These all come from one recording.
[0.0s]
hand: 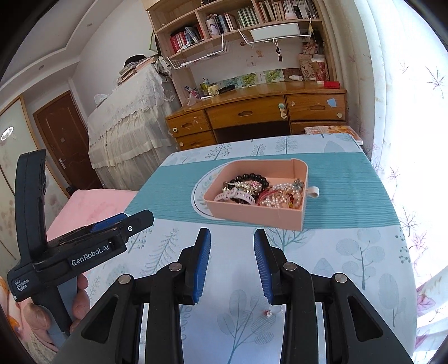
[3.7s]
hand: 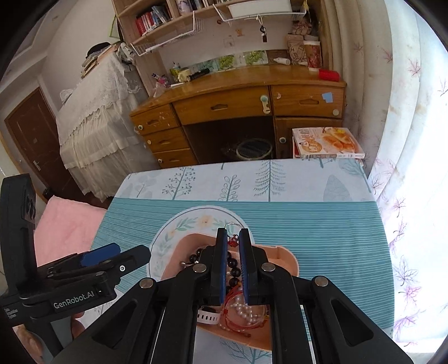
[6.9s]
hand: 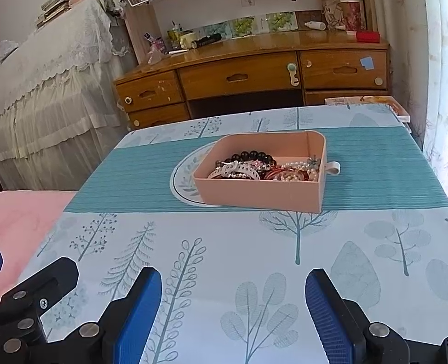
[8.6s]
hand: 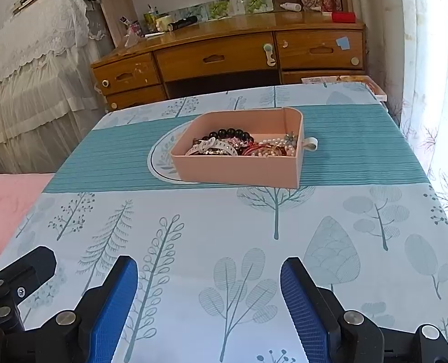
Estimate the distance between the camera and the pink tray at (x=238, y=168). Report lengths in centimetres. Close to 35.5 cm.
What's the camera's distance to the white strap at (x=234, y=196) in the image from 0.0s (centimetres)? Depth: 27.2 cm.
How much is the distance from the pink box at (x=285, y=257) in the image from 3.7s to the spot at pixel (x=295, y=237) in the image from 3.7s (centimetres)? approx 5.6 cm
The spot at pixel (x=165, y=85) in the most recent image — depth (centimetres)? I'd estimate 115.3 cm.
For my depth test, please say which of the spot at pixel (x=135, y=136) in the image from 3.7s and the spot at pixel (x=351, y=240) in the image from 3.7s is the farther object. Looks like the spot at pixel (x=135, y=136) in the image from 3.7s.
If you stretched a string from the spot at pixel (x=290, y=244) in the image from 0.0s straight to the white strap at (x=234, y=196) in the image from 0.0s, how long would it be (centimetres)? Approximately 11.6 cm.
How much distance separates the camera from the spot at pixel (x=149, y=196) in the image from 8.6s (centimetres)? The camera is 39.5 cm from the spot at pixel (x=149, y=196) in the image from 8.6s.
